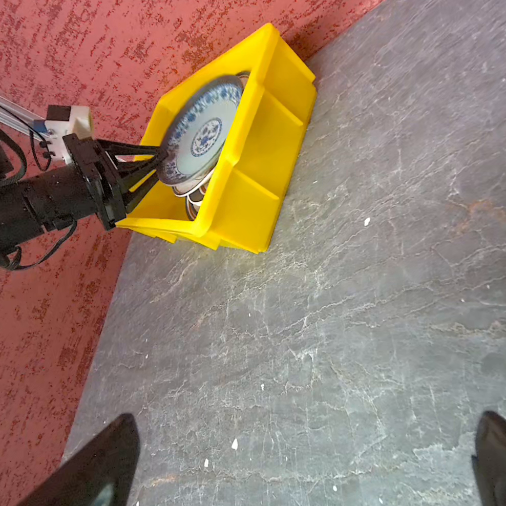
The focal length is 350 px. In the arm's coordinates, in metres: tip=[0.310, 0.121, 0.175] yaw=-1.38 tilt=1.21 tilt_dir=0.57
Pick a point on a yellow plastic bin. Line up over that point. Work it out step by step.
Yellow plastic bin: at (267, 153)
Spot straight below the gripper: (500, 457)
Gap right in the picture ≈ -0.147 m
Gap up in the picture ≈ 0.288 m
Picture right, in the arm's axes = (cos(yaw), sin(yaw)) = (cos(-1.38), sin(-1.38)) = (0.190, -0.982)
Picture up, in the arm's axes = (-sin(yaw), cos(yaw)) = (0.982, 0.190)
Move = gap right * picture right + gap up * picture up = -0.147 * (0.190, -0.982) + 0.288 * (0.982, 0.190) = (0.255, 0.199) m
New position = tip + move = (0.310, 0.121) + (0.255, 0.199) = (0.565, 0.320) m
Length of the move = sqrt(0.255^2 + 0.199^2) = 0.323 m
Already lined up (within 0.02 m)? 0.323 >= 0.02, so no
